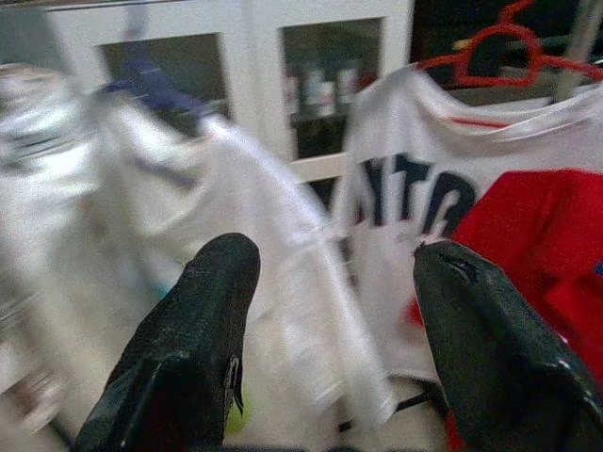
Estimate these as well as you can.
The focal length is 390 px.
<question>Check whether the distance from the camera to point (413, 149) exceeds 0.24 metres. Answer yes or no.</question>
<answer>Yes.</answer>
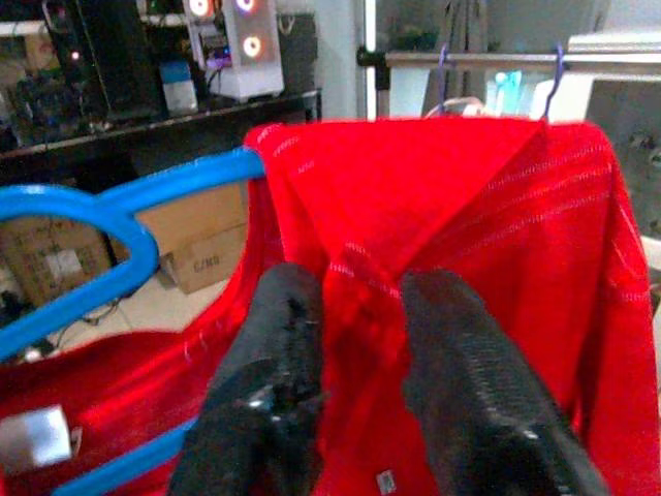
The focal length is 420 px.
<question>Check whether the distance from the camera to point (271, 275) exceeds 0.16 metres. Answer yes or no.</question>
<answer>No.</answer>
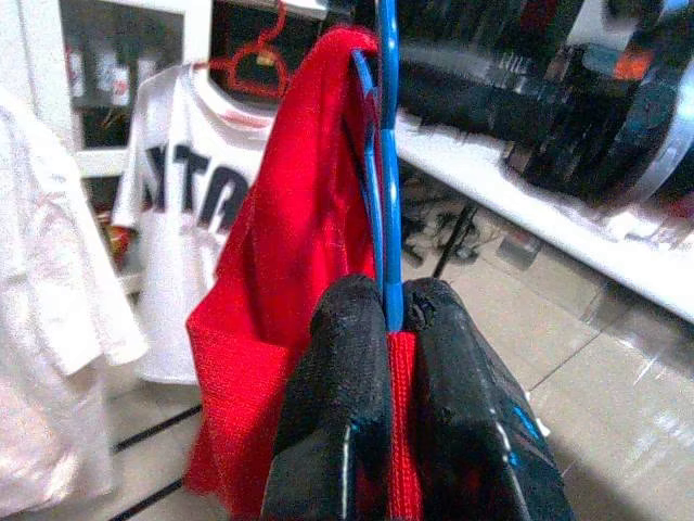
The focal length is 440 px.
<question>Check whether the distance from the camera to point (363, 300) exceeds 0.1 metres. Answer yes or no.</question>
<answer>No.</answer>
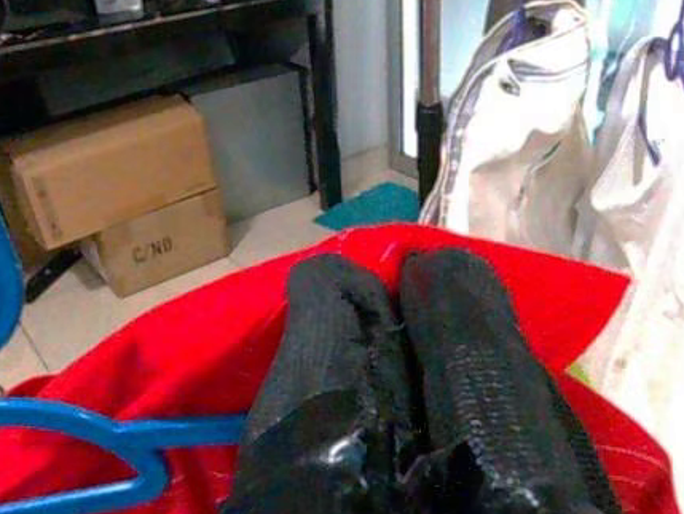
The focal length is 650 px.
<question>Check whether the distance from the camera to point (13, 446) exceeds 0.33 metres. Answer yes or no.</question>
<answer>No.</answer>
